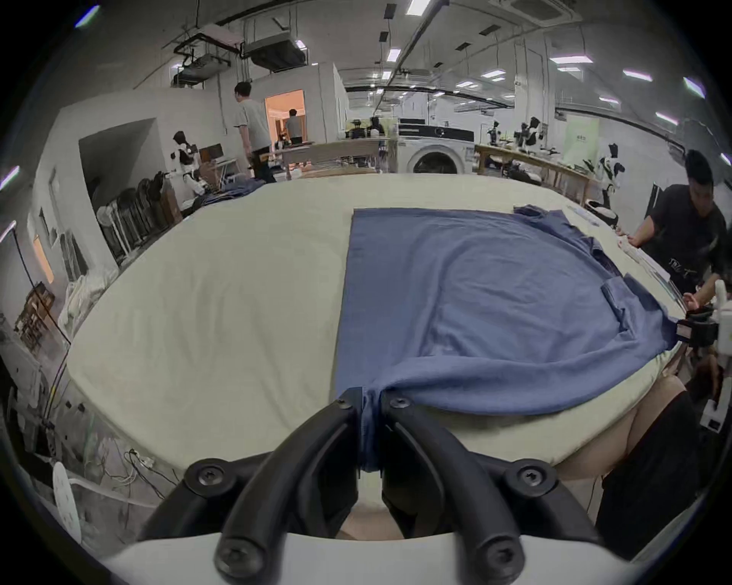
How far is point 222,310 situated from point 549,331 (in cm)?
42.3

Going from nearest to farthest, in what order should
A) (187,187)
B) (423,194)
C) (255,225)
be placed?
(255,225)
(423,194)
(187,187)

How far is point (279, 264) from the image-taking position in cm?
33.4

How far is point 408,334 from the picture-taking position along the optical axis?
0.215 metres

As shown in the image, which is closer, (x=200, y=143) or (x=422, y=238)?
(x=422, y=238)

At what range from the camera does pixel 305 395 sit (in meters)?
0.173

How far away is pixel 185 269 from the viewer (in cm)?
35.2

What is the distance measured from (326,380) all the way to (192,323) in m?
0.217

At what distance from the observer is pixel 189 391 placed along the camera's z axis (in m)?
0.165

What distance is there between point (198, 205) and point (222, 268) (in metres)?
3.442

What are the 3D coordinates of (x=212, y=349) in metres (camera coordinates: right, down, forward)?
(-0.182, 0.066, 0.209)

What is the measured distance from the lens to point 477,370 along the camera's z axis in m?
0.126

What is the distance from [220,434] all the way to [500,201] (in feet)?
2.827

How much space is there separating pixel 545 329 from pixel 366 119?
7.967m

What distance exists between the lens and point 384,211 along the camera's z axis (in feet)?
1.491

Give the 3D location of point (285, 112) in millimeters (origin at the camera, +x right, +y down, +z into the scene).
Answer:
(-2206, -4953, 4319)

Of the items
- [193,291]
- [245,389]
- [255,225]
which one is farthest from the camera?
[255,225]

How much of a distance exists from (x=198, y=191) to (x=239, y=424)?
12.718ft

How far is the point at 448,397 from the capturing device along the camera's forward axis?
0.122 m

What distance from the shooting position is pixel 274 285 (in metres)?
0.293

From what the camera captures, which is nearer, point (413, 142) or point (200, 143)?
point (413, 142)

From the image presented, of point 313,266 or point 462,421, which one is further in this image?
point 313,266

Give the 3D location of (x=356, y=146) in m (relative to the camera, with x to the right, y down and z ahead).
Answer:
(-0.070, -1.052, 1.326)
